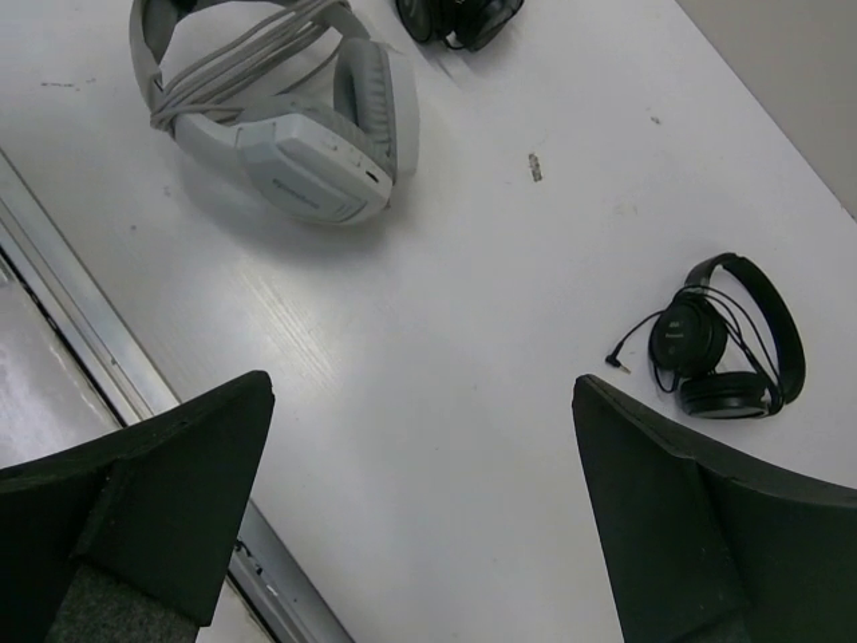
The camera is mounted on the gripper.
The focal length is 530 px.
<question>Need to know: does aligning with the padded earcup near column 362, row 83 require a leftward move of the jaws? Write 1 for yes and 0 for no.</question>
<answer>1</answer>
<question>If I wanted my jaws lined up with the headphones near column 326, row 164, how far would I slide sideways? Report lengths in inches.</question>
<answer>2.8 inches left</answer>
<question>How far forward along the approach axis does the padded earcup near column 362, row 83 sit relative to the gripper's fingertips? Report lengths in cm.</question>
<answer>approx. 30.3 centimeters</answer>
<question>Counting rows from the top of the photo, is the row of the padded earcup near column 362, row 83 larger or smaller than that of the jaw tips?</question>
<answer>smaller</answer>
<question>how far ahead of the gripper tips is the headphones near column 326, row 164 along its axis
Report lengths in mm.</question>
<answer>approx. 223 millimeters</answer>
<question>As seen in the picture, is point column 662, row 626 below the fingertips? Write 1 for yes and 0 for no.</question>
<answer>1</answer>
